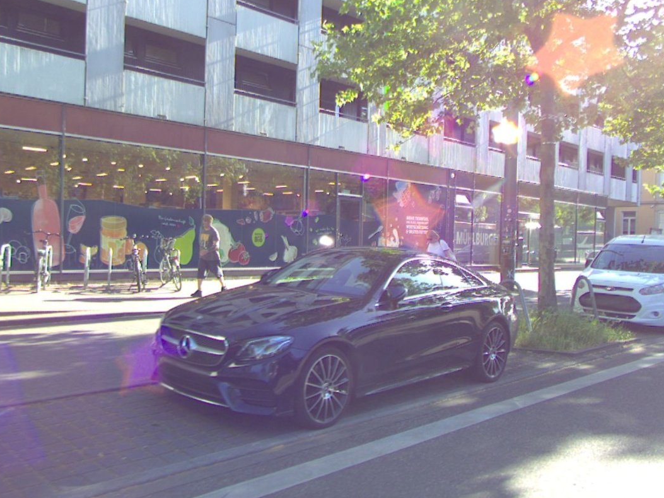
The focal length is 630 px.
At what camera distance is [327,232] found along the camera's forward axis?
19.9 meters

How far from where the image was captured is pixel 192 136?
52.2 feet

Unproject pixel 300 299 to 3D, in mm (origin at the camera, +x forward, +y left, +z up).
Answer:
(5499, 287, -427)

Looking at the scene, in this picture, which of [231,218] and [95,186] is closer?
[231,218]

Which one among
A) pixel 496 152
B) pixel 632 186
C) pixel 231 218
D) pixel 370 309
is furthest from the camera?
pixel 632 186

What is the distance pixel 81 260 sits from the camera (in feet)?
44.5

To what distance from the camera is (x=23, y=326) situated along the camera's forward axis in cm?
869

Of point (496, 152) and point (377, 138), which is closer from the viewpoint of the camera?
point (377, 138)

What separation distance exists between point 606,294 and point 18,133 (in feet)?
41.8

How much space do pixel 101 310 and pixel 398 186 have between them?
14366mm

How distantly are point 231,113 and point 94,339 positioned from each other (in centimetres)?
1274

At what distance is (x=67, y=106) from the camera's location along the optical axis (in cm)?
1326

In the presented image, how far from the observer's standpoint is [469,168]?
85.7ft

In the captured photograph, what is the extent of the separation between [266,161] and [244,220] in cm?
219

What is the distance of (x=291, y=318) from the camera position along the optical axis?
5082 mm

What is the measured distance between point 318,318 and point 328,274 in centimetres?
240

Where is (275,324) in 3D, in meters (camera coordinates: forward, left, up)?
(5.04, 0.47, -0.59)

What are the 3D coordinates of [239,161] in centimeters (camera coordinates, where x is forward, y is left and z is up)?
(1853, 277, 252)

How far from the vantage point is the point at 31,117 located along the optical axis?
41.4ft

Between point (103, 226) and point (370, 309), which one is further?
point (103, 226)

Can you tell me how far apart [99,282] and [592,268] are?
10474 millimetres

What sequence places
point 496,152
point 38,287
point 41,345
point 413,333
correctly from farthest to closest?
point 496,152 > point 38,287 > point 41,345 > point 413,333

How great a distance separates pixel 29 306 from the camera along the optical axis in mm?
9461
